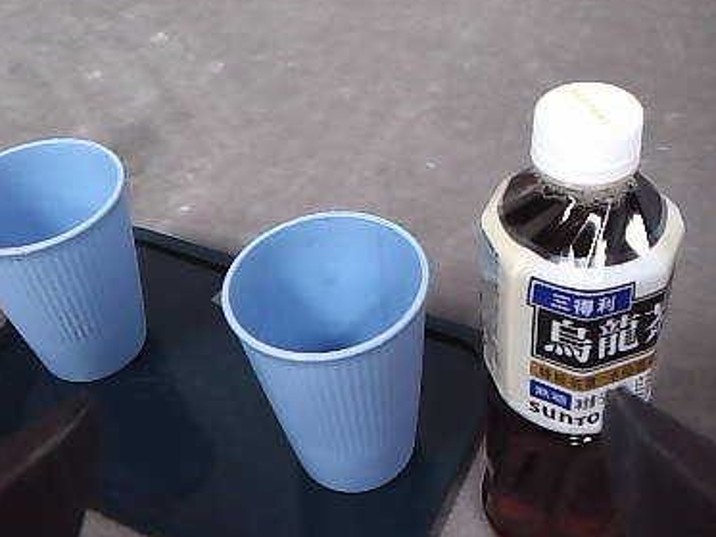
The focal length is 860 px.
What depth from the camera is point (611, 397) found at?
127 mm

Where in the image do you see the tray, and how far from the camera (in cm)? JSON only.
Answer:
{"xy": [202, 486], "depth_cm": 40.4}

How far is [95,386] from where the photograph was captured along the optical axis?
17.79 inches

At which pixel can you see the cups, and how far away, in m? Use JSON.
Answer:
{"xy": [50, 246], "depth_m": 0.376}

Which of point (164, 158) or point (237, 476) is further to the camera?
point (164, 158)

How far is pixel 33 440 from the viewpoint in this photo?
0.105m

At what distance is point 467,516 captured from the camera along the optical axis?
1.262 ft

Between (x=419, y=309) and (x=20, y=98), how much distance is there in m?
0.467

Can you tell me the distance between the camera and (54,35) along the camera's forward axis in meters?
0.734

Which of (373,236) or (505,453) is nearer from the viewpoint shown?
(505,453)

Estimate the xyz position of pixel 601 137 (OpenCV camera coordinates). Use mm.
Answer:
(67, -36, 237)

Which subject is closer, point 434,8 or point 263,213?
point 263,213

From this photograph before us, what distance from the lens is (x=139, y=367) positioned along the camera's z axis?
0.459 meters

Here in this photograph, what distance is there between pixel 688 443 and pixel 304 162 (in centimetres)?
48.8

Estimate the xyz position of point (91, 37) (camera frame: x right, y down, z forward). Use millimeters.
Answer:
(-227, -197, 725)

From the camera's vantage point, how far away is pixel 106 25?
73.7cm

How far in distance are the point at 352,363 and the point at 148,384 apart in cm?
16.9

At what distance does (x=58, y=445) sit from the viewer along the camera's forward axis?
107 millimetres

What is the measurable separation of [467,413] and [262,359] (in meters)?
0.131
